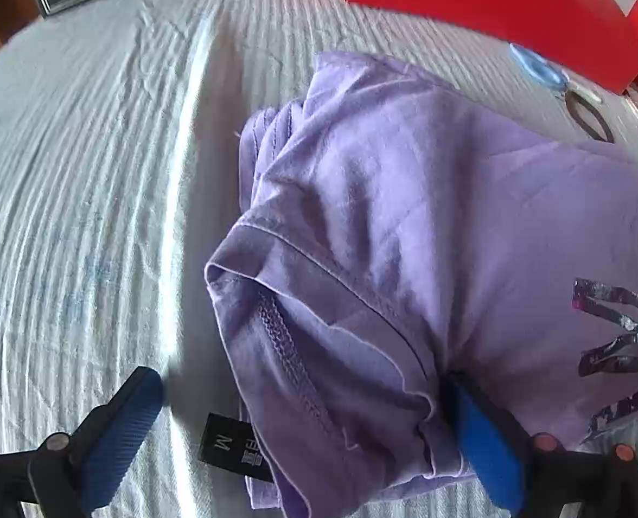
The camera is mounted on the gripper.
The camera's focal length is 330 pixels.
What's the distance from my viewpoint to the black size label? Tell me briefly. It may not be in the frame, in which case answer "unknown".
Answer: Its depth is about 9.0 centimeters.
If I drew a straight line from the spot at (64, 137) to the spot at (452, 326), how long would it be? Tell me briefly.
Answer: Somewhere around 22.9 centimeters.
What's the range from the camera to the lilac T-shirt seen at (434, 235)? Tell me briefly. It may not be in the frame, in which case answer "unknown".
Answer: Approximately 10.2 centimeters.
